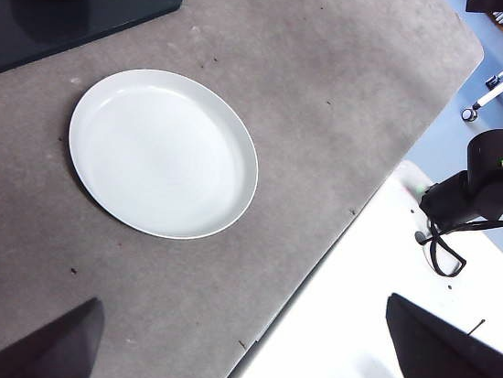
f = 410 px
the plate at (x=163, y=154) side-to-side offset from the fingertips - 0.085 metres to the left.
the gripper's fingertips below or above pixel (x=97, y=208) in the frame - Below.
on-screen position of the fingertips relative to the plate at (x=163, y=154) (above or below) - Below.
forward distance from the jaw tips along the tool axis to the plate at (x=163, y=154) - 0.305 metres.
